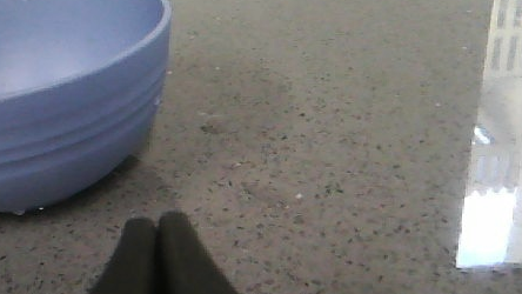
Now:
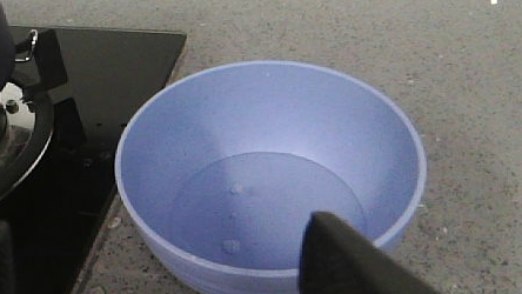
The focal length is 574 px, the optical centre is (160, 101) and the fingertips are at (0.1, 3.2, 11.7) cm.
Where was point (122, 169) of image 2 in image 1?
out of view
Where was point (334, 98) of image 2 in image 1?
[99, 10]
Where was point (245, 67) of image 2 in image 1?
out of view
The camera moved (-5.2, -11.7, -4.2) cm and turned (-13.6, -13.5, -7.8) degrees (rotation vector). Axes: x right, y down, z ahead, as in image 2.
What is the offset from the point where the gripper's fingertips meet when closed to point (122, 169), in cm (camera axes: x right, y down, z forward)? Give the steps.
Match in image 1: out of view, so can't triangulate
Depth by eye ≈ 28.9 cm
Right of the camera = (x − centre x) × depth / focal length = (122 − 160) × 28.9 / 574 = -1.9 cm
Down from the camera = (y − centre y) × depth / focal length = (169 − 101) × 28.9 / 574 = 3.4 cm
From the fingertips = (right, down, depth) − fingertips = (-1.9, 3.4, 28.9) − (0.1, 3.2, 11.7) = (-2.0, 0.2, 17.2) cm
Would the fingertips close on that exact spot? no
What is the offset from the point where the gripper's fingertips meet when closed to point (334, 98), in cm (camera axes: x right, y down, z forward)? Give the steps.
Match in image 1: (99, 10)
Lens distortion: small
With the camera's turn undone = (99, 10) rotated by (13.6, 13.5, 7.8) degrees = (259, -138)
Shift in y = -138 − 98 = -236 px
Pixels from centre = -138 − 101 = -239 px
Depth = (focal length × move down − pixels from centre × move ahead) / shift = (574 × (-11.7) − (-239) × (-4.2)) / (-236) = (-6715.8 − 1003.8) / (-236) = -7719.6 / (-236) = 32.7 cm
Right of the camera = (x − centre x) × depth / focal length = (334 − 160) × 32.7 / 574 = 9.9 cm
Down from the camera = (y − centre y) × depth / focal length = (98 − 101) × 32.7 / 574 = -0.2 cm
From the fingertips = (right, down, depth) − fingertips = (9.9, -0.2, 32.7) − (0.1, 3.2, 11.7) = (9.8, -3.4, 21.0) cm
Would the fingertips close on that exact spot? no
